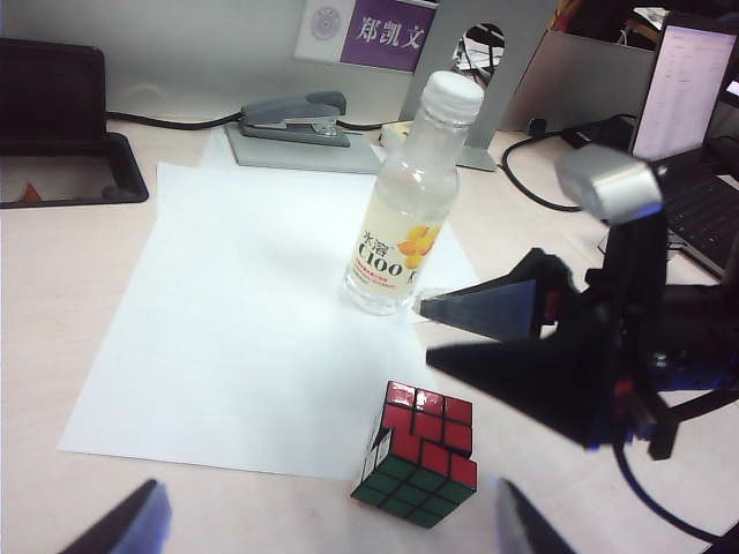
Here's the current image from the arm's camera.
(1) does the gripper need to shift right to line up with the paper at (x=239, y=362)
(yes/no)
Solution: no
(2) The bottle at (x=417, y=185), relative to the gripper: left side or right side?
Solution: The bottle at (x=417, y=185)? right.
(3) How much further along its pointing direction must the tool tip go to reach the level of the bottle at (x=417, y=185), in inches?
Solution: I'd say 12.0 inches.
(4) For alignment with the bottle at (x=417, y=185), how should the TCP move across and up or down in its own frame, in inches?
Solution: It's 1.3 inches right and 1.8 inches down.
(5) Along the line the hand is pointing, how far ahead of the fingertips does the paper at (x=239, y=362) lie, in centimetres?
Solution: About 23.9 centimetres along the axis.
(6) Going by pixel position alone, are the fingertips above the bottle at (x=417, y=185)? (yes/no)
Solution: No.
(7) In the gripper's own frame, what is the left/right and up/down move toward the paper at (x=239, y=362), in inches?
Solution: The gripper should go 3.7 inches left and 6.3 inches down.
